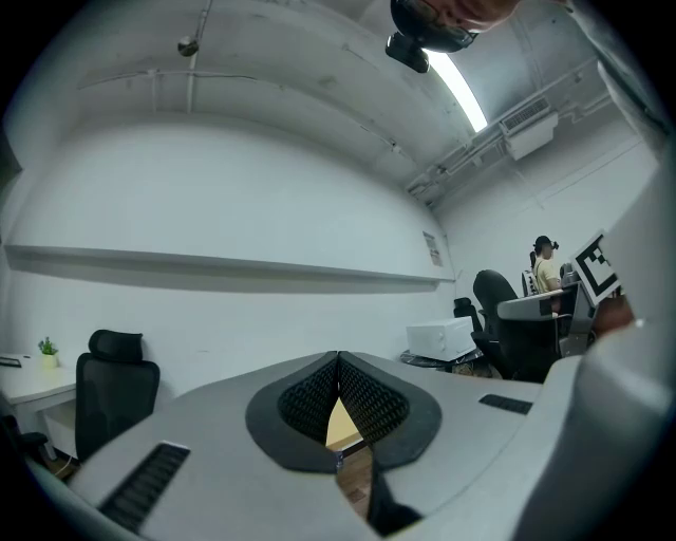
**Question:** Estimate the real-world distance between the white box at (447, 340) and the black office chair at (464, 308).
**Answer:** about 1.830 meters

